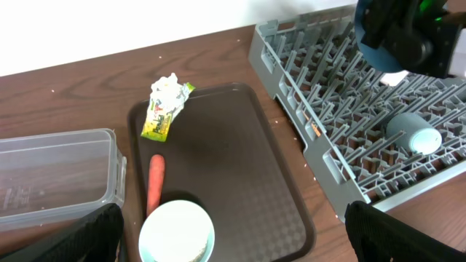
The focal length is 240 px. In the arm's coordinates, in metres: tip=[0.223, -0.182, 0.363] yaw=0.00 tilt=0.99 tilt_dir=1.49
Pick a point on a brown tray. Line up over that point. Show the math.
Brown tray: at (227, 172)
Spot straight below the gripper: (209, 255)
Offset right in the picture ≈ 0.028 m
Offset up in the picture ≈ 0.154 m
Picture right, in the arm's axes = (cos(yaw), sin(yaw)) = (cos(0.00), sin(0.00)) = (1.000, 0.000)
Picture up, in the arm's axes = (-sin(yaw), cos(yaw)) = (0.000, 1.000)
Move = offset right × picture right + offset up × picture up = 0.028 × (1.000, 0.000) + 0.154 × (0.000, 1.000) = (0.028, 0.154) m
Goal = tip + move = (0.223, -0.182) + (0.028, 0.154) = (0.251, -0.028) m
Length of the move = √(0.028² + 0.154²) = 0.157 m
Lined up to begin with (within 0.02 m)? 0.157 ≥ 0.02, so no
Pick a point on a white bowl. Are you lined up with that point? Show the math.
White bowl: at (177, 233)
Spot straight below the gripper: (209, 255)
Offset right in the picture ≈ -0.058 m
Offset up in the picture ≈ 0.032 m
Picture right, in the arm's axes = (cos(yaw), sin(yaw)) = (cos(0.00), sin(0.00)) = (1.000, 0.000)
Picture up, in the arm's axes = (-sin(yaw), cos(yaw)) = (0.000, 1.000)
Move = offset right × picture right + offset up × picture up = -0.058 × (1.000, 0.000) + 0.032 × (0.000, 1.000) = (-0.058, 0.032) m
Goal = tip + move = (0.223, -0.182) + (-0.058, 0.032) = (0.165, -0.150) m
Length of the move = √((-0.058)² + 0.032²) = 0.066 m
Lined up (within 0.02 m)? 0.066 ≥ 0.02, so no
